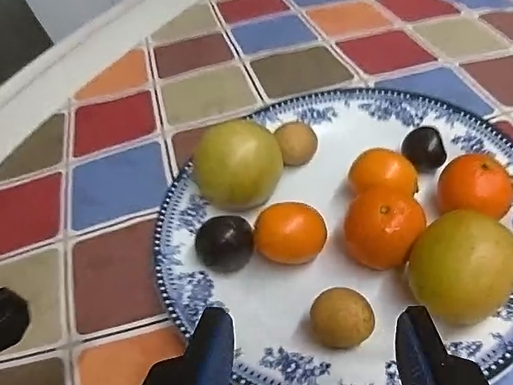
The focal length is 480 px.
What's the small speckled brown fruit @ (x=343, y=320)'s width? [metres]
0.03 metres
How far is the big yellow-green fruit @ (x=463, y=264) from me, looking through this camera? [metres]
0.18 metres
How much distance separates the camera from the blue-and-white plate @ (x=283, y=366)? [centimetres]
19 centimetres
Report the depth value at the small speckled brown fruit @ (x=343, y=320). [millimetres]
193 millimetres
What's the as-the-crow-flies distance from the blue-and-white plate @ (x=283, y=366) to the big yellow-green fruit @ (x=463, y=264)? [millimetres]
86 millimetres
